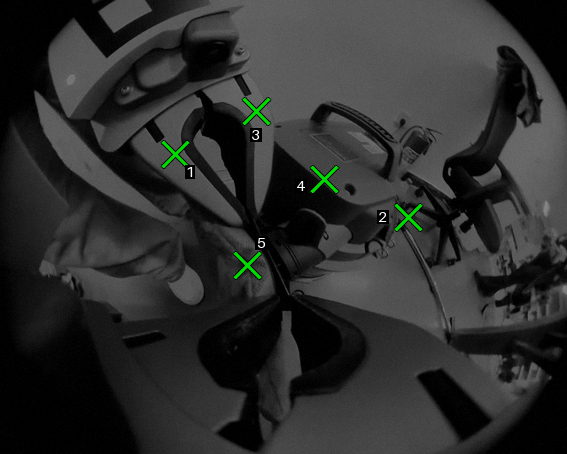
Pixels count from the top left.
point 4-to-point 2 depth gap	610 mm
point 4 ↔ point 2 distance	999 mm
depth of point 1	78 mm
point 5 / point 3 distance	141 mm
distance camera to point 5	119 mm
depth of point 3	94 mm
